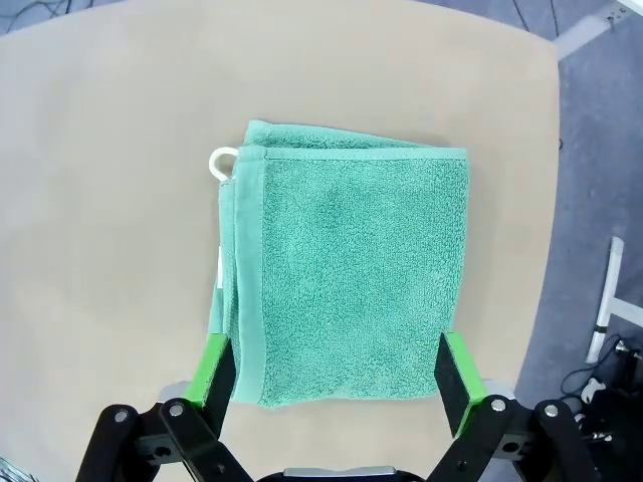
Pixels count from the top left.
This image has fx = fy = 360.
farther from lens, the spot at (267, 358) or the spot at (566, 378):
the spot at (566, 378)
farther from lens, the spot at (429, 263) or the spot at (306, 464):
the spot at (306, 464)
the spot at (244, 258) distance from viewpoint:
0.24 m
the spot at (310, 340) depth:
0.25 m
distance camera to the spot at (314, 106):
0.26 m
